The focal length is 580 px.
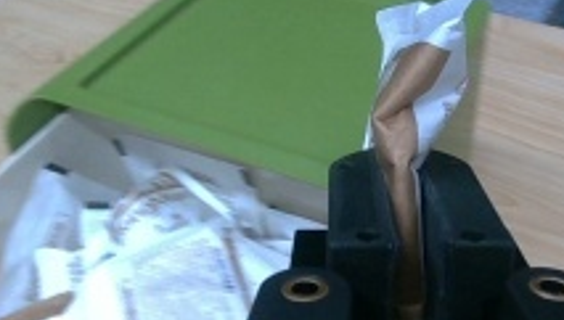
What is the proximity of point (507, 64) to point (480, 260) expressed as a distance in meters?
0.363

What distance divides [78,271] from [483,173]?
227 mm

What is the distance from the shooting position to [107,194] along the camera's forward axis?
0.244 metres

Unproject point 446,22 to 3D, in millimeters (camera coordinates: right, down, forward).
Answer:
(28, -23, 96)

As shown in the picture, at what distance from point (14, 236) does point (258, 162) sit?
0.103 metres

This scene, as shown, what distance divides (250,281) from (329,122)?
5.8cm

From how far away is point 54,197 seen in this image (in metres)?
0.224

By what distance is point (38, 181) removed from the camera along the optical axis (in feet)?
0.729

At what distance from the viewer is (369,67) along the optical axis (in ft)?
0.699

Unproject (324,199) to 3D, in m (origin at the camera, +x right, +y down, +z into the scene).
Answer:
(0.016, 0.015, 0.210)

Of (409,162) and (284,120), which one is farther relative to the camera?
(284,120)

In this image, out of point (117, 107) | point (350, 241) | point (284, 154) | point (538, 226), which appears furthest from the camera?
point (538, 226)

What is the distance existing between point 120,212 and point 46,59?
320 millimetres

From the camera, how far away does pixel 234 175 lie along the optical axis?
22.2 centimetres

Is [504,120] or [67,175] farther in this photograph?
[504,120]

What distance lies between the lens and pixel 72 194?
22.9 cm

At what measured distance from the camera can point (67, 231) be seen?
0.744 ft

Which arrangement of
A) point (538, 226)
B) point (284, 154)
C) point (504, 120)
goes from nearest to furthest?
point (284, 154), point (538, 226), point (504, 120)

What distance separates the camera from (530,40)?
0.419 m

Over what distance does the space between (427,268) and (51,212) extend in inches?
6.93

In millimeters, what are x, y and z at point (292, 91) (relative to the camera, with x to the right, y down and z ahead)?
(4, -25, 207)

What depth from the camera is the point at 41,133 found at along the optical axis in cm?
22.3

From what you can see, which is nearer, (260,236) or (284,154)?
(284,154)
